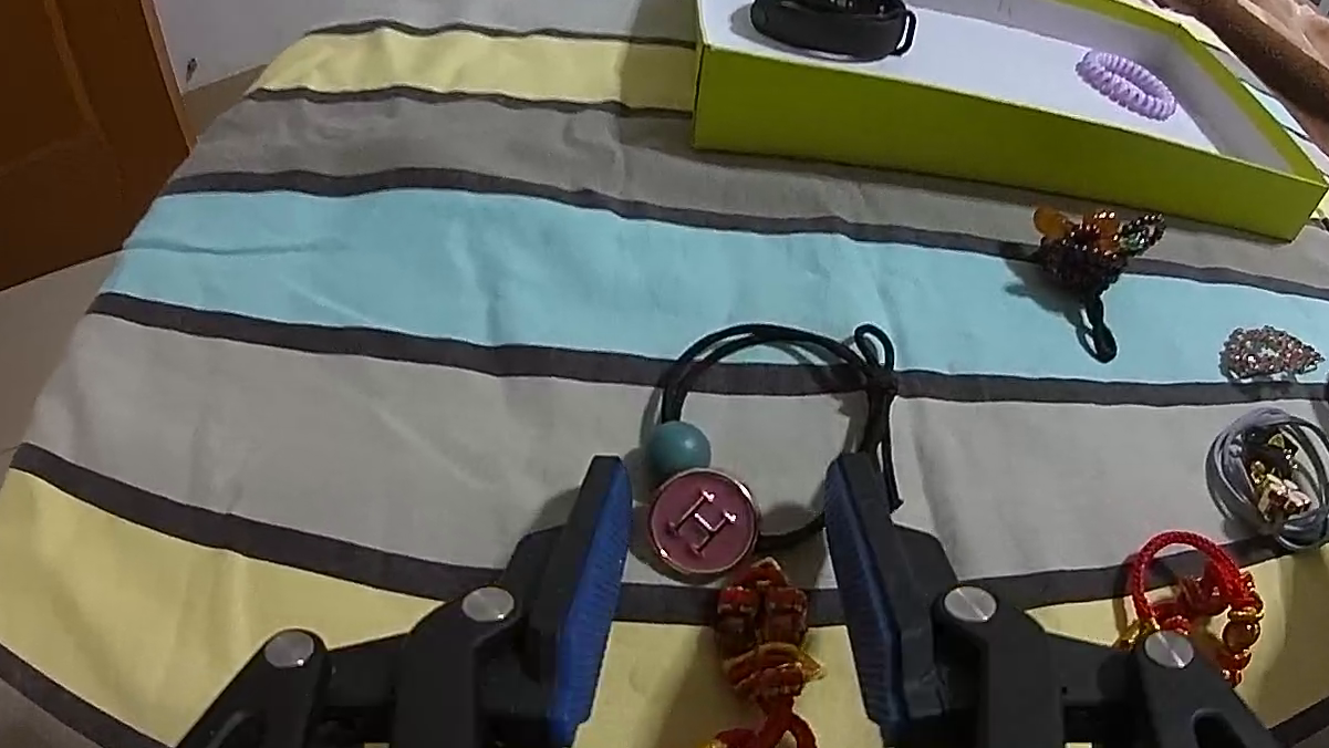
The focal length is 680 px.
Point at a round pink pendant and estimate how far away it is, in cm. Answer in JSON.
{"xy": [701, 513], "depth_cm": 11.9}
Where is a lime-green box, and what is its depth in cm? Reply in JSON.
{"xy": [989, 99], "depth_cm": 18.5}
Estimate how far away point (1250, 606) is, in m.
0.104
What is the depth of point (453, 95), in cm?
20.6
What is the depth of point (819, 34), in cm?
24.5
